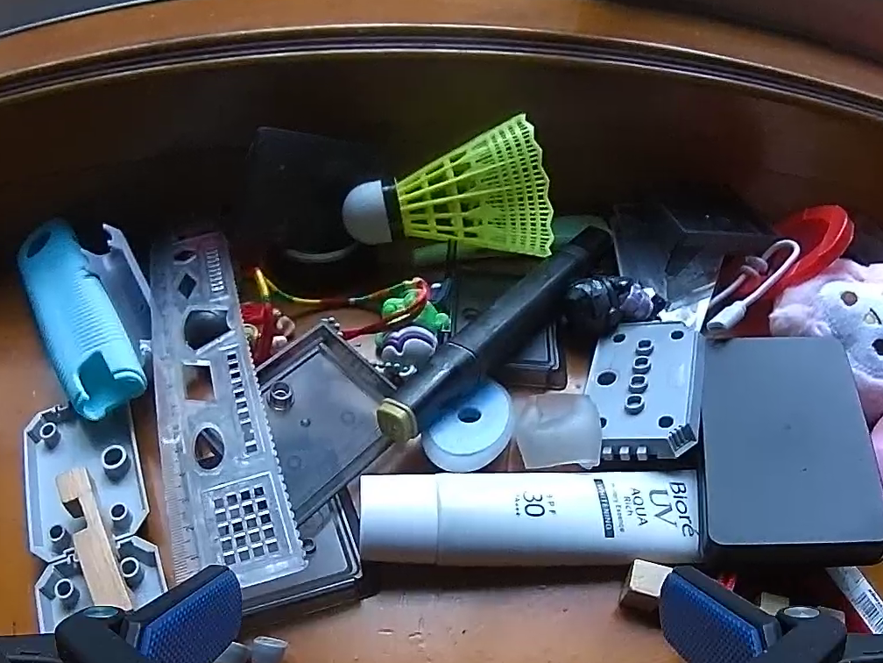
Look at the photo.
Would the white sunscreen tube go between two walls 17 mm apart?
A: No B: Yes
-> A
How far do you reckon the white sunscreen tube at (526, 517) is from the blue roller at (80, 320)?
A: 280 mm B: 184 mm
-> B
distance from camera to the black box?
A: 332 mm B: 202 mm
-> B
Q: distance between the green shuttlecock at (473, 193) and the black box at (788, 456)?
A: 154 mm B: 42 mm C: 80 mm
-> A
